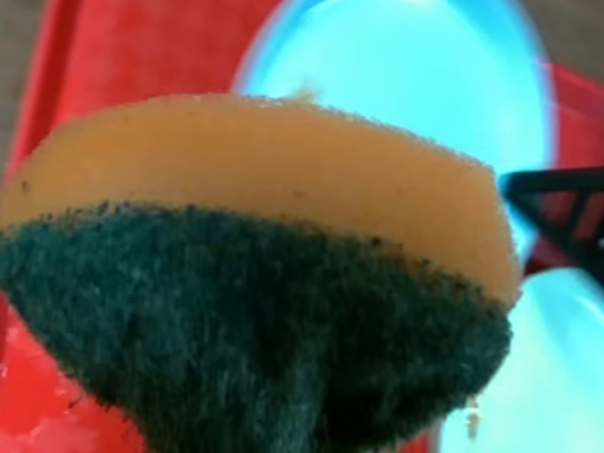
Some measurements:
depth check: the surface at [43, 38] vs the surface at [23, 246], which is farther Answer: the surface at [43, 38]
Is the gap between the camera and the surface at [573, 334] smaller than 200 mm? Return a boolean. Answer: false
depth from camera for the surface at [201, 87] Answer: around 265 mm
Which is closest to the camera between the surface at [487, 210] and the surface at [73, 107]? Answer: the surface at [487, 210]
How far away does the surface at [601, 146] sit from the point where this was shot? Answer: around 398 mm
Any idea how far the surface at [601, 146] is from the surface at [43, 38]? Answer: around 334 mm
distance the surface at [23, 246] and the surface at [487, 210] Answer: around 51 mm
